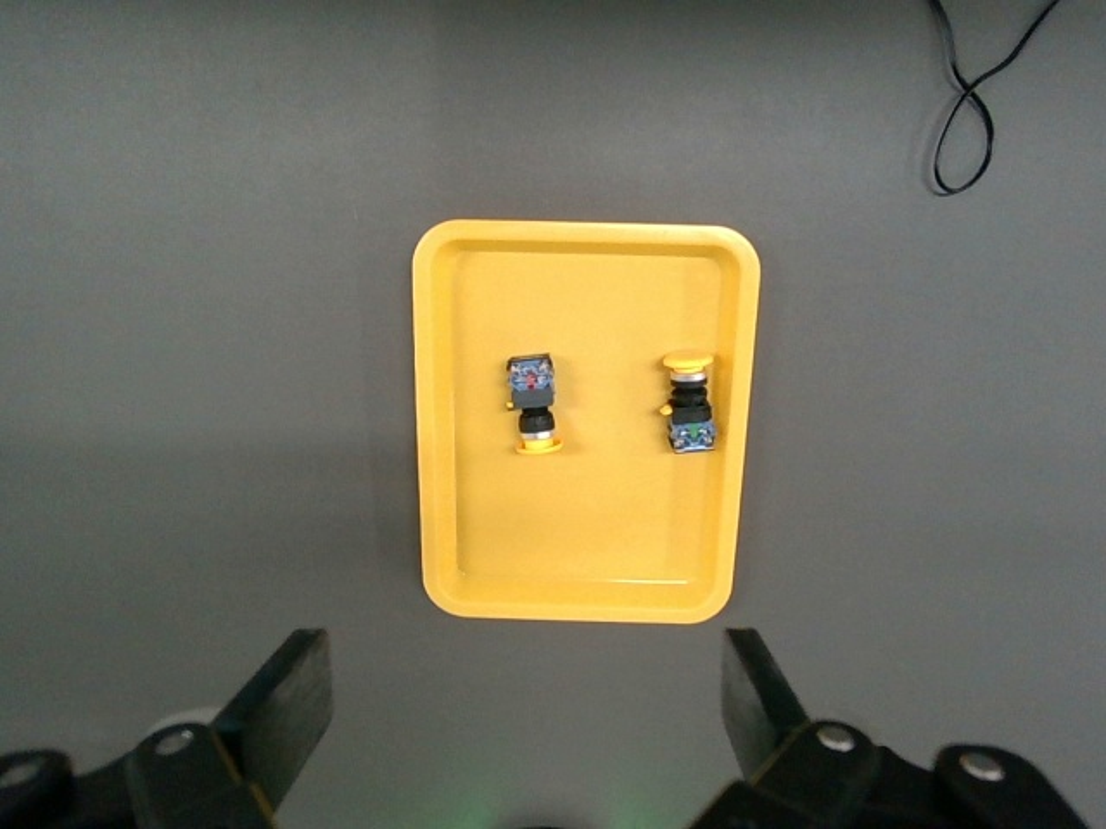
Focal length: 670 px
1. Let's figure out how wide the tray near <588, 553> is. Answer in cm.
Probably around 26.4 cm.
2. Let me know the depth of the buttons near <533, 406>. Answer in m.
Approximately 0.529 m.
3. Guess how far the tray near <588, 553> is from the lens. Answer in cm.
59.4 cm, roughly.
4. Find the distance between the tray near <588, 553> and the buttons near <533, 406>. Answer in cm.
Estimated: 15.2 cm.
